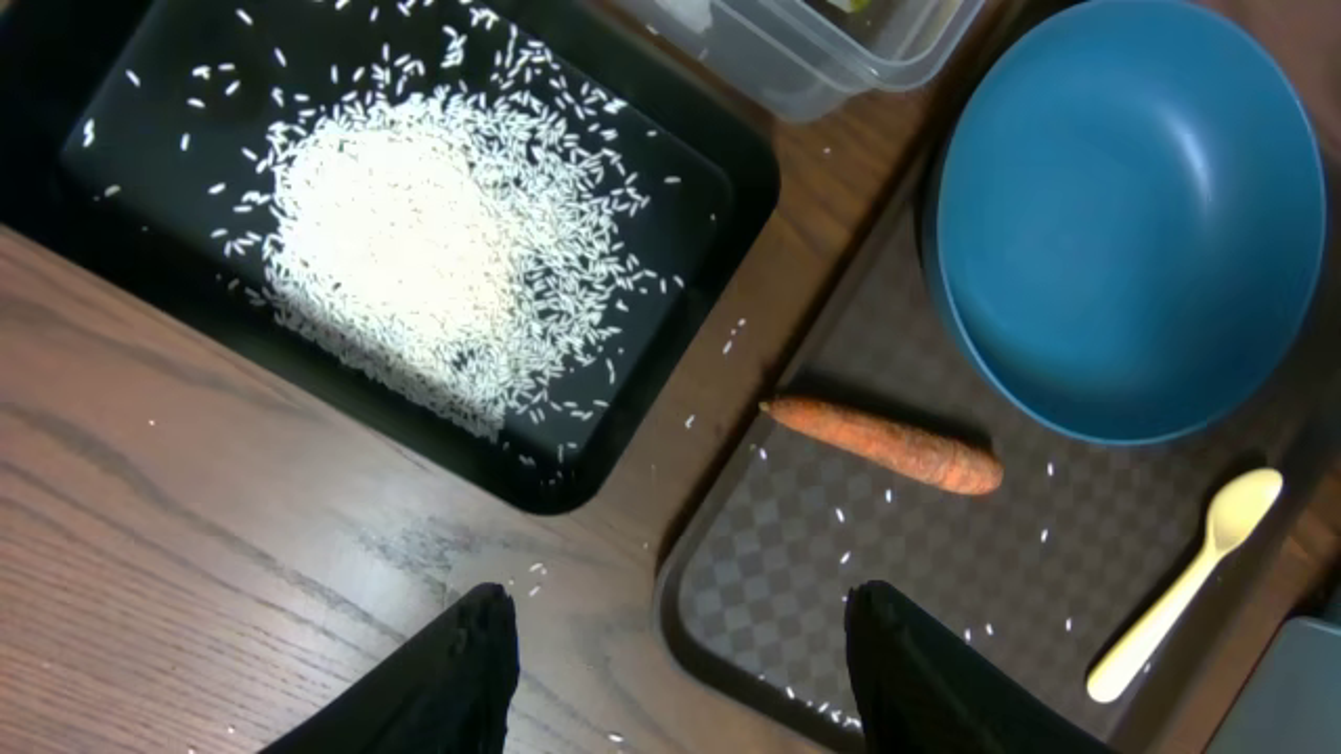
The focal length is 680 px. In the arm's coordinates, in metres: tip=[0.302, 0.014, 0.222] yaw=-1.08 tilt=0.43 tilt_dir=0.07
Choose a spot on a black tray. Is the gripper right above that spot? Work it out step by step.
Black tray: pixel (72, 40)
Spot straight below the gripper: (581, 416)
Error right in the image ≈ -0.196 m
Error up in the image ≈ 0.148 m
Image right, in the arm's axes = (cos(yaw), sin(yaw)) = (cos(-1.08), sin(-1.08)) = (0.471, -0.882)
Image up, in the arm's axes = (-sin(yaw), cos(yaw)) = (0.882, 0.471)
Move = error right × image right + error up × image up = -0.196 × (0.471, -0.882) + 0.148 × (0.882, 0.471) = (0.038, 0.243) m
Goal = tip + move = (0.302, 0.014) + (0.038, 0.243) = (0.340, 0.257) m
Distance to move = √(0.038² + 0.243²) = 0.246 m
Lined up (within 0.02 m)? 0.246 ≥ 0.02, so no
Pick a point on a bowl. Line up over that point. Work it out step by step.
Bowl: pixel (1128, 220)
Spot straight below the gripper: (581, 416)
Error right in the image ≈ 0.285 m
Error up in the image ≈ 0.102 m
Image right, in the arm's axes = (cos(yaw), sin(yaw)) = (cos(-1.08), sin(-1.08)) = (0.471, -0.882)
Image up, in the arm's axes = (-sin(yaw), cos(yaw)) = (0.882, 0.471)
Move = error right × image right + error up × image up = 0.285 × (0.471, -0.882) + 0.102 × (0.882, 0.471) = (0.224, -0.203) m
Goal = tip + move = (0.302, 0.014) + (0.224, -0.203) = (0.526, -0.189) m
Distance to move = √(0.224² + (-0.203)²) = 0.302 m
Lined up to begin with (within 0.02 m)? 0.302 ≥ 0.02, so no
